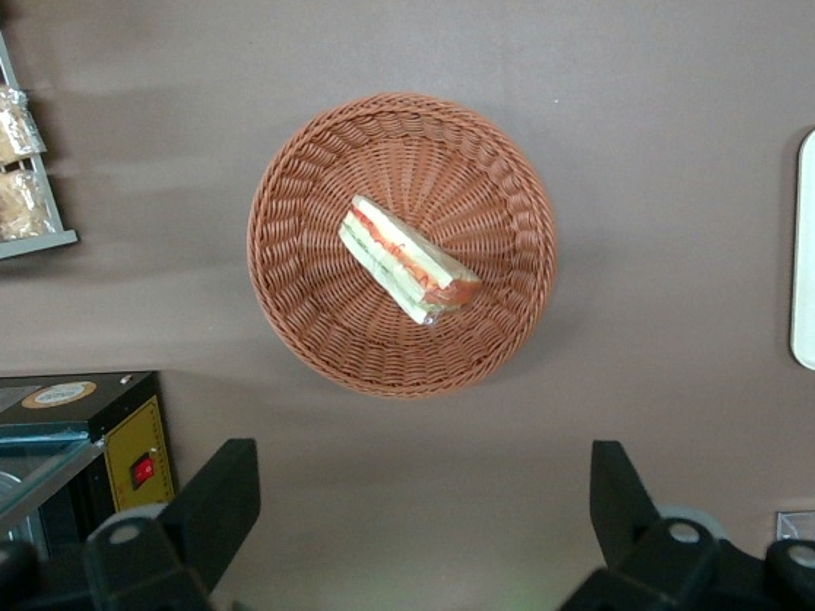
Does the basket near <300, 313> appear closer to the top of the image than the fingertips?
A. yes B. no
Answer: A.
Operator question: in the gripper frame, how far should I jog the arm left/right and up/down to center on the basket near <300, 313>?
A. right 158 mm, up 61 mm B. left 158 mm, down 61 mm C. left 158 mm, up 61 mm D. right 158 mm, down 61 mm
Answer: B.
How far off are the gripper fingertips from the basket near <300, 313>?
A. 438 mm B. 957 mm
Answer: A.
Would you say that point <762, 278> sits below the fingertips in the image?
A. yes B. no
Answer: B.
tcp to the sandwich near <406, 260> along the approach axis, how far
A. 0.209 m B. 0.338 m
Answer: B.
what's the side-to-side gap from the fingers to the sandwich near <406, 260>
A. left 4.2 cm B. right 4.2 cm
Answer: A.
